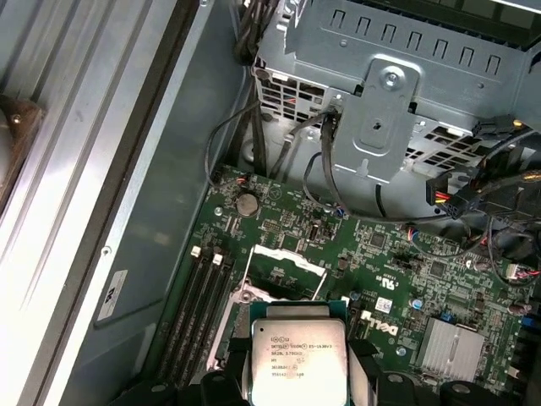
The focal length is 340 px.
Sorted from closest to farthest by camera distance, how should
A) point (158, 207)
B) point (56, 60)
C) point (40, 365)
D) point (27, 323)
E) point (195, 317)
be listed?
point (40, 365), point (158, 207), point (195, 317), point (27, 323), point (56, 60)

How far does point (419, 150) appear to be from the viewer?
28.9 centimetres

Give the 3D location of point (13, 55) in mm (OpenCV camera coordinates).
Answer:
(-280, -165, 360)

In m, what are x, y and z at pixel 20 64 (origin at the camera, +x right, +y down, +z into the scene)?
(-0.270, -0.155, 0.358)

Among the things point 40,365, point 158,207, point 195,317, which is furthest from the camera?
point 195,317

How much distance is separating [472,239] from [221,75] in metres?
0.256

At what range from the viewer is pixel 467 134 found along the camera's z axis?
0.233m

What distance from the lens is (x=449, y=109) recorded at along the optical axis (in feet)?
0.756

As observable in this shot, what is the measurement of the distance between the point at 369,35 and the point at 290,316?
0.204 m

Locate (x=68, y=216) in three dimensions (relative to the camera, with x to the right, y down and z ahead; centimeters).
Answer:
(-20.3, 0.9, 33.3)

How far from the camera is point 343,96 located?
0.789ft

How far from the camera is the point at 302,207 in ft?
1.015

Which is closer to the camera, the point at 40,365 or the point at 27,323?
the point at 40,365

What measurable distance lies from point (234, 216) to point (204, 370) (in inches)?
5.53

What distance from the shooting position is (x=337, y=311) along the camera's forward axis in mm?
153

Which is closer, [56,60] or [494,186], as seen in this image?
[494,186]

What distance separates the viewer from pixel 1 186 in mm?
330

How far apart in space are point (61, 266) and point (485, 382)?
40.6 cm

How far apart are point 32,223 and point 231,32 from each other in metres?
0.270

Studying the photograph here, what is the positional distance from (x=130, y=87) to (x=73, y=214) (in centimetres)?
14.3

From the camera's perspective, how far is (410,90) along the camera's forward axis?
0.765ft

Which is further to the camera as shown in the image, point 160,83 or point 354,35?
point 354,35

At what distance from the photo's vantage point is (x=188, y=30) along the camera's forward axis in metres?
0.173
